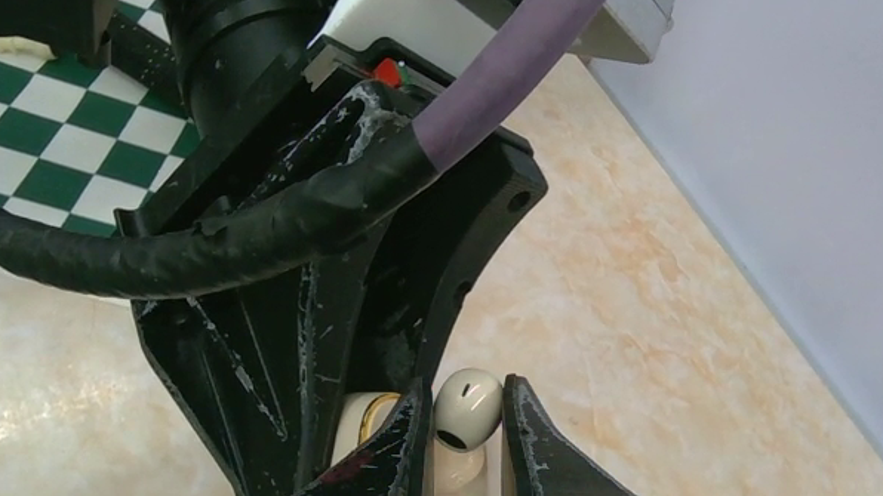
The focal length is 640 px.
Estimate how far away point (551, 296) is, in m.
0.543
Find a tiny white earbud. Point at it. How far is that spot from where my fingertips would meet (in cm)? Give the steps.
Where the fingertips would meet: pixel (473, 393), depth ≈ 14.9 cm
Tiny white earbud: pixel (470, 396), depth ≈ 13.8 cm
Ahead = object depth − fingertip depth = 13.8 − 14.9 = -1.1 cm
Right of the fingertips ≈ 0.0 cm
Down from the fingertips ≈ -0.1 cm
Distance = √(ahead² + right² + down²) = √((-1.1)² + 0.0² + (-0.1)²) = 1.1 cm
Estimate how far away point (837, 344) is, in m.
0.611
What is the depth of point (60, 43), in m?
0.186
